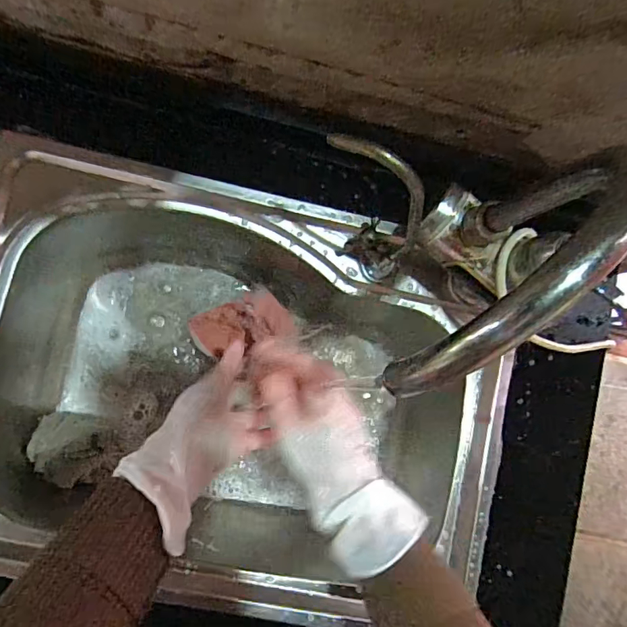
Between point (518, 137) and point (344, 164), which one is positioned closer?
point (518, 137)

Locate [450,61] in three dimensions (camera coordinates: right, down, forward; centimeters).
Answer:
(9.8, -18.5, 36.1)

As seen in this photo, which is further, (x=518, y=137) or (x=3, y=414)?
(x=3, y=414)

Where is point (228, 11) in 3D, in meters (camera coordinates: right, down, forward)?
(-0.065, -0.224, 0.350)

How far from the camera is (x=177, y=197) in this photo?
477 millimetres

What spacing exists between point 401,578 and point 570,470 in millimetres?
261

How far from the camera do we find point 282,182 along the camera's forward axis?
52.9 centimetres

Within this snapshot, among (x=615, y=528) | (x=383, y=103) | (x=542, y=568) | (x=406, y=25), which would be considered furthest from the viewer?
(x=615, y=528)

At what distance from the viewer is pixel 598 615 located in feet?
4.35

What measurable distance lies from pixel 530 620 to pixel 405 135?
0.51 metres

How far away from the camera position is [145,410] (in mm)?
610

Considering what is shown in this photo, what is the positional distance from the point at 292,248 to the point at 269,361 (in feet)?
0.44

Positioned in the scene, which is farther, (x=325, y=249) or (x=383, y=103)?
(x=325, y=249)

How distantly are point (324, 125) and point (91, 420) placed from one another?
448mm

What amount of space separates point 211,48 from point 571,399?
50.4 centimetres

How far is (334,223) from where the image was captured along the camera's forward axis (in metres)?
0.50

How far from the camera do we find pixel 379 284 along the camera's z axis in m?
0.51

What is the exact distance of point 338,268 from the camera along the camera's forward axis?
505 mm

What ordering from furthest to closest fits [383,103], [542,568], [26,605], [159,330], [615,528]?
[615,528], [159,330], [542,568], [383,103], [26,605]

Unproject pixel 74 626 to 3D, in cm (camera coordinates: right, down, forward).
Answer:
(-15.9, 20.8, 27.9)

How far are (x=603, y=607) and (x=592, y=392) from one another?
46.96 inches

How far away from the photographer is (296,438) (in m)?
0.40

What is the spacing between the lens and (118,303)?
619 mm
